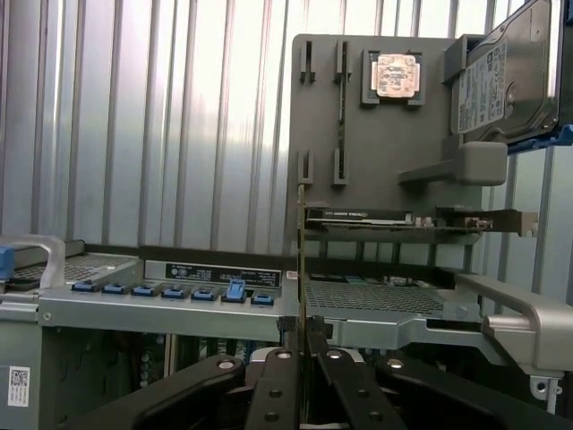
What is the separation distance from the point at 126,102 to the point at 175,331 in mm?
274

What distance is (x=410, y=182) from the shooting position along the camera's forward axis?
1.185 ft

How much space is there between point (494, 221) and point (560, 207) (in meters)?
0.158

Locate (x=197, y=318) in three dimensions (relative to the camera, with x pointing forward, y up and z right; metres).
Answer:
(0.216, -0.061, -0.054)

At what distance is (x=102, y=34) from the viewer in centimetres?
37.7

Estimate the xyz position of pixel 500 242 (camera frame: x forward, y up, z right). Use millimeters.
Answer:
(386, -25, 237)

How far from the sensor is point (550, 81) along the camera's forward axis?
23.0 centimetres

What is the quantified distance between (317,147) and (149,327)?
0.240 m

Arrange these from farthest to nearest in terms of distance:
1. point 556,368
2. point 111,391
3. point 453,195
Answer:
point 453,195, point 111,391, point 556,368

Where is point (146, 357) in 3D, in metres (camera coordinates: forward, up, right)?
(0.362, -0.143, -0.144)

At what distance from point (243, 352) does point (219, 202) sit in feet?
0.526

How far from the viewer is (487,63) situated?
0.978 ft

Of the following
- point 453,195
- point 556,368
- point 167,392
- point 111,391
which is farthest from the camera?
point 453,195

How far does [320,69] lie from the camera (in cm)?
36.8

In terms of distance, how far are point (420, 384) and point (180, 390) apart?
0.201ft

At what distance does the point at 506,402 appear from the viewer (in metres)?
0.081

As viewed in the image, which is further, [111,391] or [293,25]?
[293,25]

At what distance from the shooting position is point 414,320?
9.12 inches

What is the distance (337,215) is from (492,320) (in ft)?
0.450

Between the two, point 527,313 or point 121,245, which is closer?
point 527,313

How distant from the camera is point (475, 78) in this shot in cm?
31.6

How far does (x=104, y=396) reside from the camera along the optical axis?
311 mm

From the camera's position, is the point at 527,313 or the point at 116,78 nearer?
the point at 527,313
